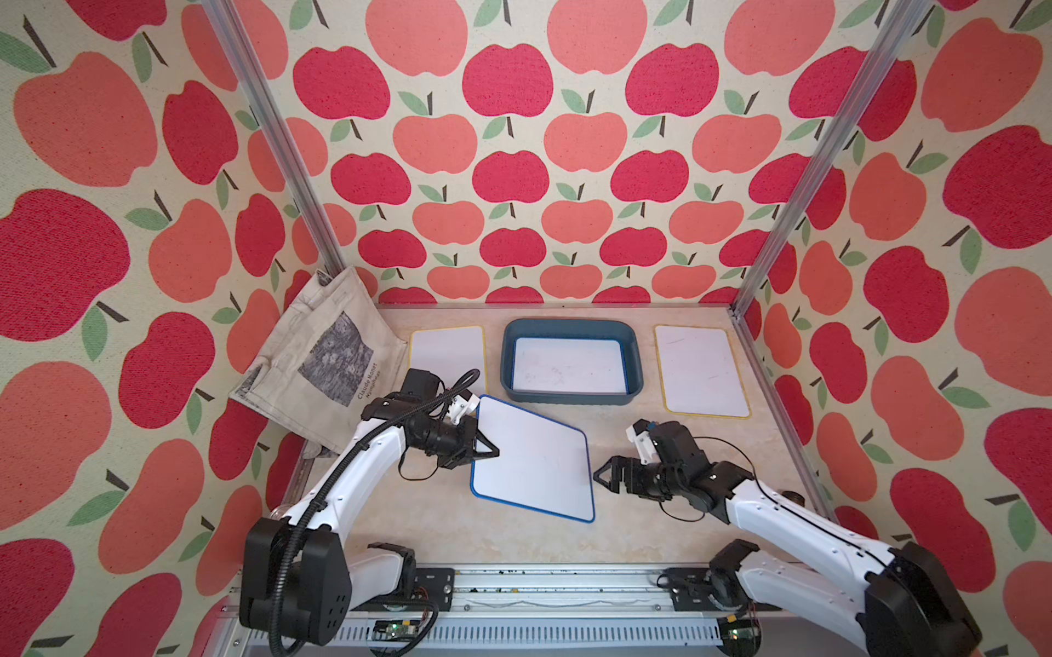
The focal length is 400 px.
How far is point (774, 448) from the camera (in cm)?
94.0
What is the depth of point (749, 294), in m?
1.211
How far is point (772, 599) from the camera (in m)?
0.595
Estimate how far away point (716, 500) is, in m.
0.592
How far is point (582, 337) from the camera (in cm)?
115.2
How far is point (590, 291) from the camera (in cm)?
124.4
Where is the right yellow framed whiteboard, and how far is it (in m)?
(700, 375), 1.068 m
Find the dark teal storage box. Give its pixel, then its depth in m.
(624, 329), 1.086 m
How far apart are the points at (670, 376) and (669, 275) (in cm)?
31.6
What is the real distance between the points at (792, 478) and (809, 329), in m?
0.352
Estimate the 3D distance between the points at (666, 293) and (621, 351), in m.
0.288
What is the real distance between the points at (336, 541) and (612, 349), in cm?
84.3
